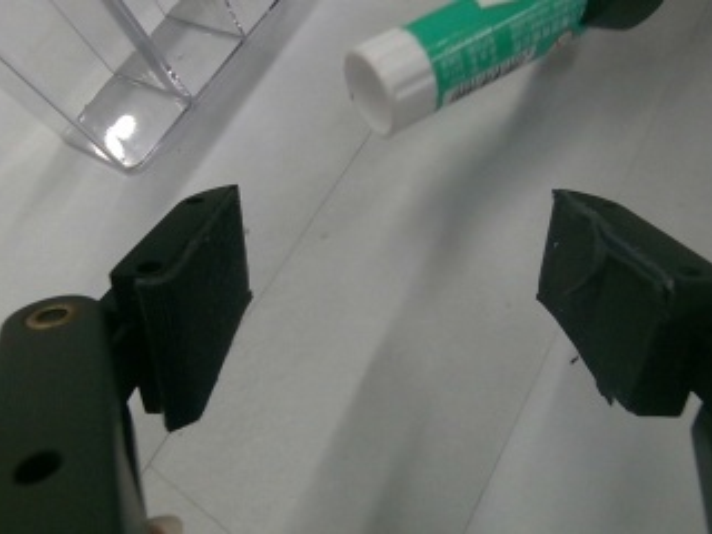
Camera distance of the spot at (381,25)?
0.213 meters
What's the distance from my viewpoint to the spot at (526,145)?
0.170 meters
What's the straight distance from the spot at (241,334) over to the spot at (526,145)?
0.120 meters
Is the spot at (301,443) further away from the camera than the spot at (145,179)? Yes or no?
No
